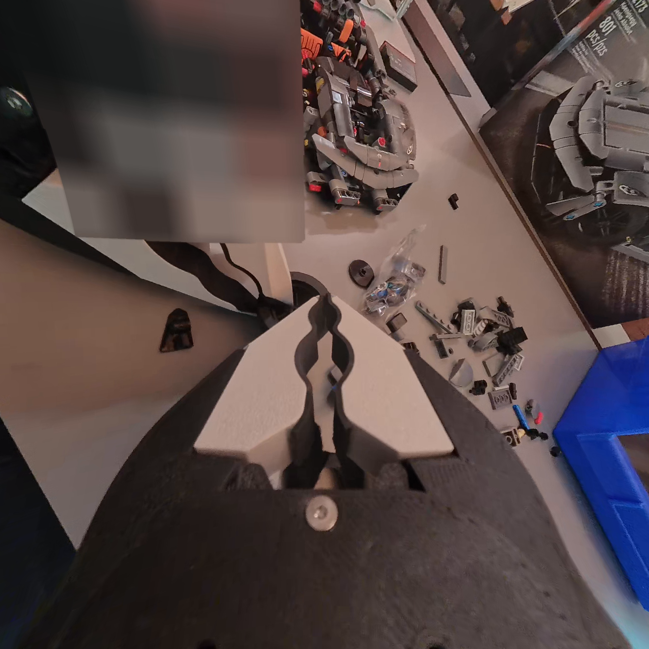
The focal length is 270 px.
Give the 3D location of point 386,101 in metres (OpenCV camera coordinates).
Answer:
(0.053, -0.189, 0.231)

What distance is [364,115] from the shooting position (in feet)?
0.748

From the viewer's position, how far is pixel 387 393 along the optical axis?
3.08 inches

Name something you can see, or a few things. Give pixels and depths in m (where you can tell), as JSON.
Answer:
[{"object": "table", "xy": [351, 242], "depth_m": 0.227}, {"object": "half-built car", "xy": [361, 140]}]

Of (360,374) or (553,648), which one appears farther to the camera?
(360,374)

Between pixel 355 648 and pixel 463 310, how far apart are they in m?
0.262

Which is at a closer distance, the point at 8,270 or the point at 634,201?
the point at 8,270

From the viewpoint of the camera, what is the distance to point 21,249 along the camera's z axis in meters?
0.120

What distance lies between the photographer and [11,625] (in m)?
0.193

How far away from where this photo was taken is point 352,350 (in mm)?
95

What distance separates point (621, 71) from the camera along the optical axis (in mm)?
334

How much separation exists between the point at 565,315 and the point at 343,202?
1.332ft

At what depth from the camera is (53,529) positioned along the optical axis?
216 millimetres

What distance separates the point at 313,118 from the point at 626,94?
0.423 meters

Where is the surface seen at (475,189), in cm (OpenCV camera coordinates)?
(21.3, -19.1, 38.4)

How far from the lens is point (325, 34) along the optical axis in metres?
0.236

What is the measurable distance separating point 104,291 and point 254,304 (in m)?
0.070
